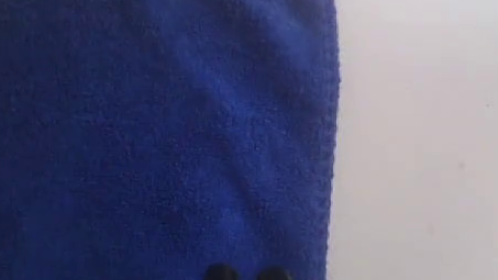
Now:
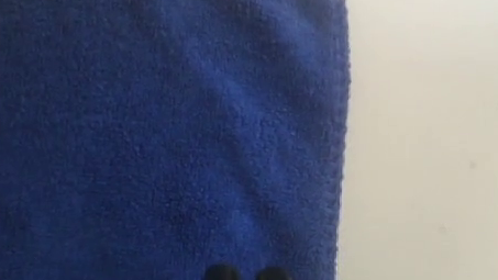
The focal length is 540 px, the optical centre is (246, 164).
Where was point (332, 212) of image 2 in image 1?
[323, 211]
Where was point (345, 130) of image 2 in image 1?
[335, 128]
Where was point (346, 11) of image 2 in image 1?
[335, 10]
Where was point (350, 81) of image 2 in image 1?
[339, 80]
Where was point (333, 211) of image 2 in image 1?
[324, 209]
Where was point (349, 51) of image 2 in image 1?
[338, 50]
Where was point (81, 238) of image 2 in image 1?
[73, 238]
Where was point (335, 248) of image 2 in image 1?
[326, 247]
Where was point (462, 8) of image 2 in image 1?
[450, 7]
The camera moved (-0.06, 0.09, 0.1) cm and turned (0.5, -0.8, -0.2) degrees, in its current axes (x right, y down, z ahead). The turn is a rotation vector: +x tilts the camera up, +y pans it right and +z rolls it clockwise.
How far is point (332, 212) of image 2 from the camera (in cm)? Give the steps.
Same point in image 1: (323, 211)
Lens distortion: small
Without the rotation = (323, 211) rotated by (-0.5, 0.8, 0.2) degrees = (331, 216)
Disparity in y = 216 - 212 = 4 px, too small to triangulate
Depth ≈ 16.8 cm
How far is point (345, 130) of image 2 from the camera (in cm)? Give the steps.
Same point in image 1: (335, 128)
Lens distortion: small
Without the rotation = (335, 128) rotated by (-0.5, 0.8, 0.2) degrees = (343, 133)
Disparity in y = 133 - 130 = 3 px, too small to triangulate
Depth ≈ 17.2 cm
